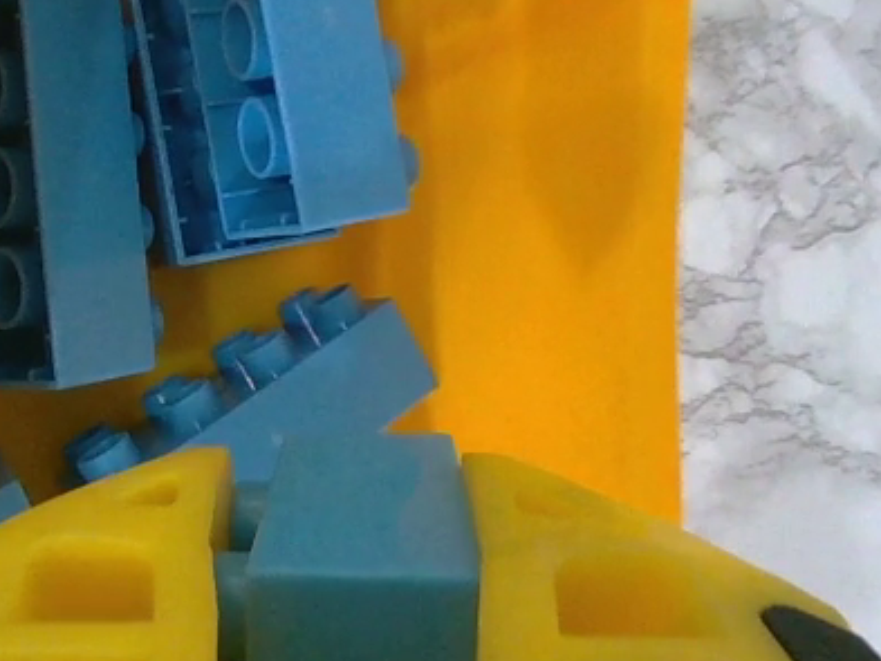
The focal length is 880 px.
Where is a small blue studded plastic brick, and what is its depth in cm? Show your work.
Pixel: (364, 561)
Opposite edges: (220, 604), (476, 604)
Size in the image = 476 - 220 = 256 px
Physical size: about 1.9 cm
Distance = focal length * physical size / size in the image = 880 * 1.9 / 256 = 6.5 cm
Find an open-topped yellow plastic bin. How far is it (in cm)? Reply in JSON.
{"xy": [568, 36], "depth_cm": 14.6}
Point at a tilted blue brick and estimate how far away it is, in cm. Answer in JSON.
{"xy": [301, 384], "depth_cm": 14.8}
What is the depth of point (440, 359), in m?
0.168
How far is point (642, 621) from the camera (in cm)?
6.5
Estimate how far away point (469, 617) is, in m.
0.062
